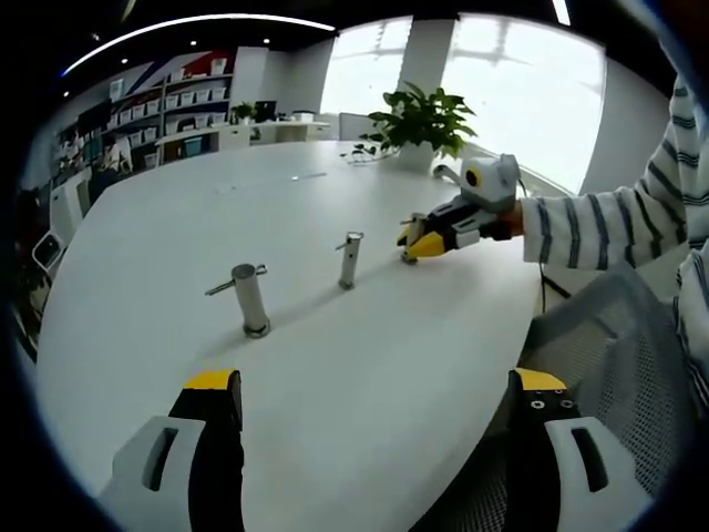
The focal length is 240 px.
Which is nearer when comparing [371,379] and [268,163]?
[371,379]

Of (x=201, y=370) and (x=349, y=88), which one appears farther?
(x=349, y=88)

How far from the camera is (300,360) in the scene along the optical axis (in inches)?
6.90

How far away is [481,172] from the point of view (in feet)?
0.866

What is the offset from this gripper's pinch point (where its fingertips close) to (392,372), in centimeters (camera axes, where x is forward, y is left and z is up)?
(6.6, -1.6, -2.7)

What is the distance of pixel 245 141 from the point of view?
7.321ft

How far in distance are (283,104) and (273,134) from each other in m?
1.353

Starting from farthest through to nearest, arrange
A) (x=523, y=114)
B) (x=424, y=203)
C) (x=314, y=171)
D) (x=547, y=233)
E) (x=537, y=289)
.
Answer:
(x=523, y=114)
(x=314, y=171)
(x=424, y=203)
(x=537, y=289)
(x=547, y=233)

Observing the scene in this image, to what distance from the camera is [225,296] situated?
209 mm

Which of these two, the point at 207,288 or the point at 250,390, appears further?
the point at 207,288

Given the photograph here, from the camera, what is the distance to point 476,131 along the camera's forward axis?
1952 mm

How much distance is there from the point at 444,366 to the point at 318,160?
745 mm

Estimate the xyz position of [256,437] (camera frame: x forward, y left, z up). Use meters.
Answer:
(0.116, 0.078, -0.115)

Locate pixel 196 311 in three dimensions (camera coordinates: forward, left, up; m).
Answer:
(0.184, 0.173, -0.042)

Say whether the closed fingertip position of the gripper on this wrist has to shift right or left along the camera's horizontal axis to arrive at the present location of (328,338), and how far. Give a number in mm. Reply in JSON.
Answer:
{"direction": "left", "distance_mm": 40}

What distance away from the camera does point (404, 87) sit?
224.7 centimetres

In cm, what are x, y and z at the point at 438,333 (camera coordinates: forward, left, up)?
(22.5, -6.9, -6.4)

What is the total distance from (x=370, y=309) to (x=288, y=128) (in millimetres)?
3777

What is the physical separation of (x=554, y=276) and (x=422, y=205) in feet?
6.988

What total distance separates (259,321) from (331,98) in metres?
4.434

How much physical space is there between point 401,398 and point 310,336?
94mm

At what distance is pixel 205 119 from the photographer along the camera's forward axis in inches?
123.99

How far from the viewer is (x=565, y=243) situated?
10.02 inches

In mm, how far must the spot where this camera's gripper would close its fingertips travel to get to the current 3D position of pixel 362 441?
64

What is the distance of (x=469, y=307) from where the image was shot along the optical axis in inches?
10.33

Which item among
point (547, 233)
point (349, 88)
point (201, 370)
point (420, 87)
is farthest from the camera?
point (349, 88)

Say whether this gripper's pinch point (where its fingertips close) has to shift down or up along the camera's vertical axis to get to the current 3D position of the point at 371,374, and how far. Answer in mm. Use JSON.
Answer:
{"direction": "down", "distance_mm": 26}
